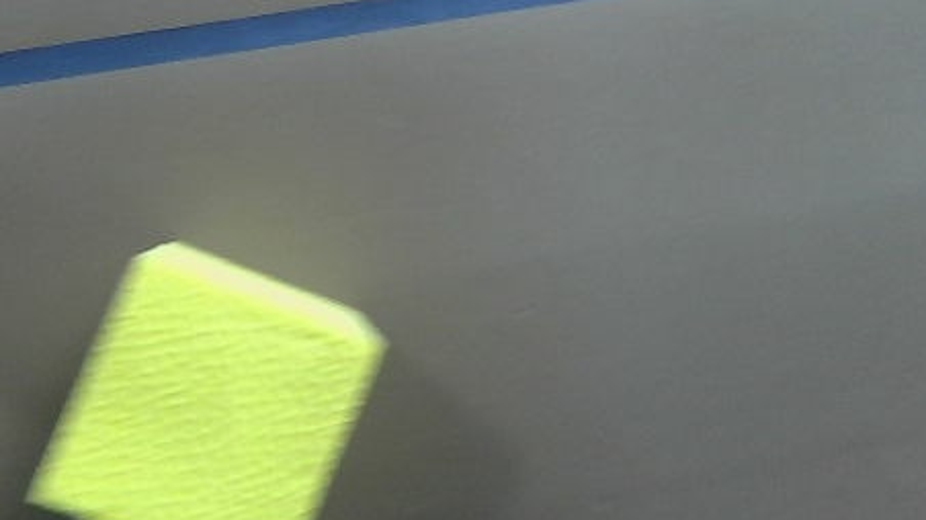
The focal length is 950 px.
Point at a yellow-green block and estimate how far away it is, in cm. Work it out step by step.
Pixel: (222, 390)
Endpoints: (87, 363), (334, 463)
Apparent size = √((334 − 87)² + (463 − 363)²) = 266 px
Physical size ≈ 6.2 cm
Distance from the camera = focal length × physical size ÷ apparent size = 950 × 6.2 ÷ 266 = 22.1 cm
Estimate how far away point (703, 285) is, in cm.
30.0
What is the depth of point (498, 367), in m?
0.292
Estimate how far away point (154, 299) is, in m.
0.221
